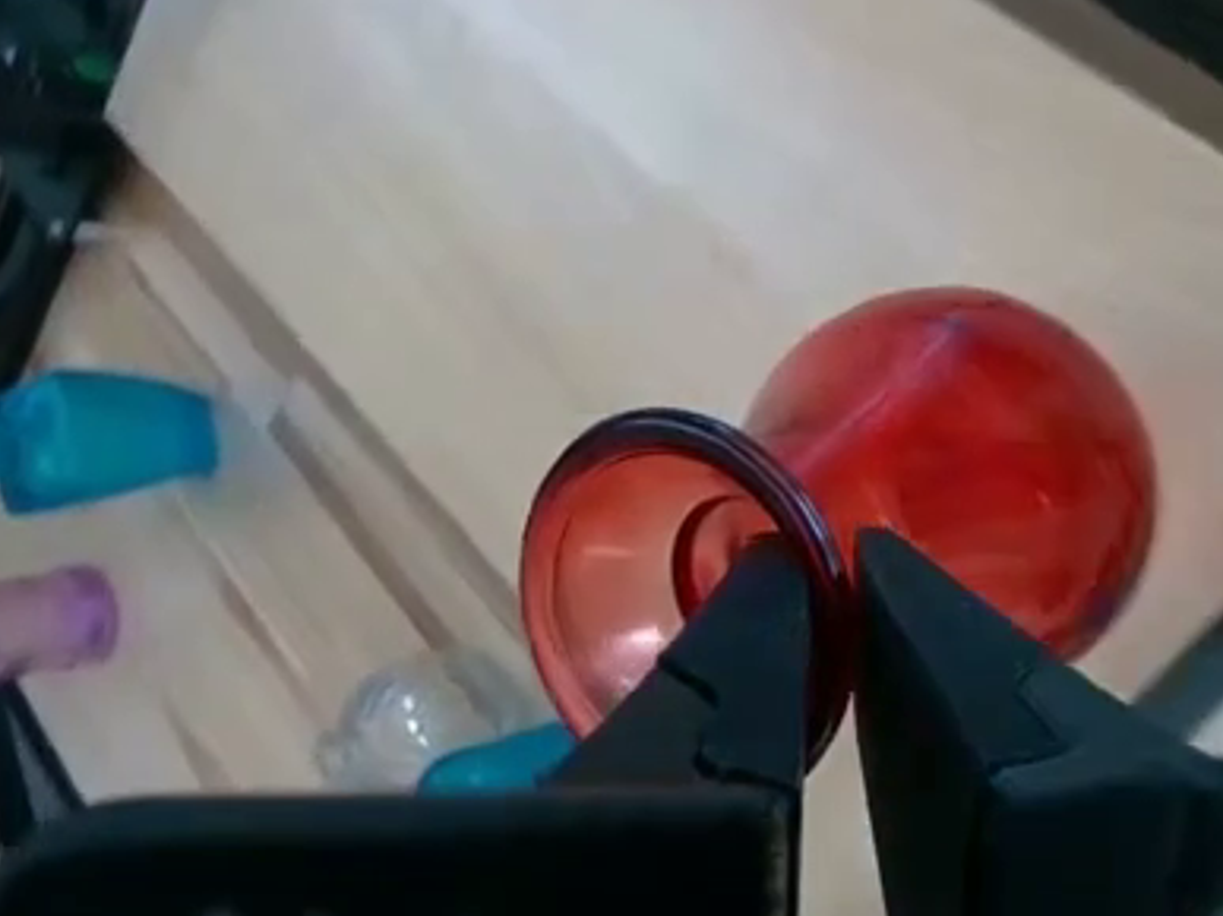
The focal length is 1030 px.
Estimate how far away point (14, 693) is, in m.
0.718
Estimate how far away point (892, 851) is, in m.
0.081
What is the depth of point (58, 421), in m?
0.511
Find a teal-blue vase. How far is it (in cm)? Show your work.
Position in the image: (86, 434)
Edge pixels: (56, 370), (83, 504)
Size in the image = √((83 - 56)² + (504 - 370)²) = 137 px
Real size ≈ 7.1 cm
Distance from the camera = focal length · real size / size in the image = 1030 · 7.1 / 137 = 53.4 cm
